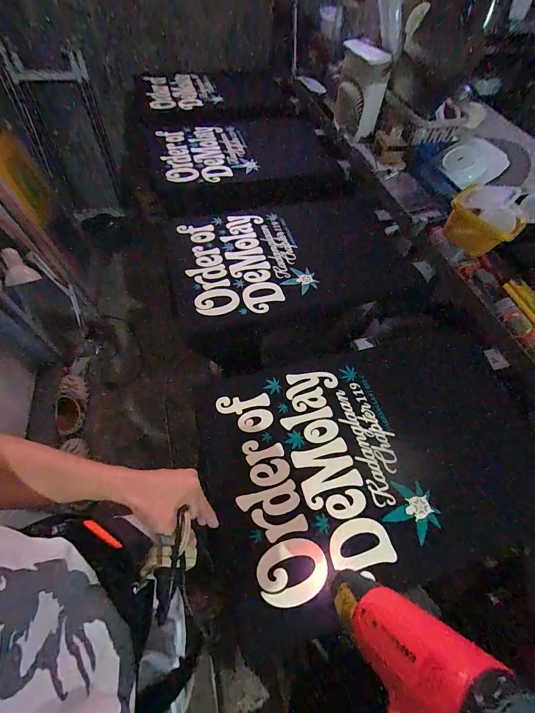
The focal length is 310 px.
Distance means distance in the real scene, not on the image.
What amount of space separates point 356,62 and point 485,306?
977 millimetres

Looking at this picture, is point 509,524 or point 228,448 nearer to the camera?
point 228,448

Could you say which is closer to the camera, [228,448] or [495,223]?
[228,448]

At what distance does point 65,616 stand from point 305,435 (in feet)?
1.28

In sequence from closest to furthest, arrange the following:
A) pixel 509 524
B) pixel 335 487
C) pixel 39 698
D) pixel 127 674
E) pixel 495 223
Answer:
1. pixel 39 698
2. pixel 127 674
3. pixel 335 487
4. pixel 509 524
5. pixel 495 223

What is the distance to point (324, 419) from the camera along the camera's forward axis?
0.58 meters

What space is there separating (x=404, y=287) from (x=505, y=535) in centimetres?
60.5

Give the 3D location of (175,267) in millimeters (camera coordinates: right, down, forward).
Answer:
(-235, -228, 780)

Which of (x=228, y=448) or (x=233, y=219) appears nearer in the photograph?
(x=228, y=448)

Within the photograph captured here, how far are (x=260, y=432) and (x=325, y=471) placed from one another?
13.0 centimetres

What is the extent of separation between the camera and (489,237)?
77.9 centimetres

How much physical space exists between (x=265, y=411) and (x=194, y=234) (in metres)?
0.56

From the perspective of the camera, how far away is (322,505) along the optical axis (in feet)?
1.65

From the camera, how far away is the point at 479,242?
78.9 cm

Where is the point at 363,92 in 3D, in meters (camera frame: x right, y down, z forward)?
(0.340, -0.936, 1.078)

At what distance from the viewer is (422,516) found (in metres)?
0.50

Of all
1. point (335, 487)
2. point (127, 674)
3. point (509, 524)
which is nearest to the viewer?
point (127, 674)

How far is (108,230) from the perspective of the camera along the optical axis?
76.9 cm

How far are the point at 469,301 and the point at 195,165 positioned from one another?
95.7 cm

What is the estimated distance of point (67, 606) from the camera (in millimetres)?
302

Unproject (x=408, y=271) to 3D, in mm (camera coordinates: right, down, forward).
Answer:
(395, -238, 859)

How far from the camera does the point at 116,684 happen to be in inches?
12.43

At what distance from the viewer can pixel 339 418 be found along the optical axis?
22.92 inches
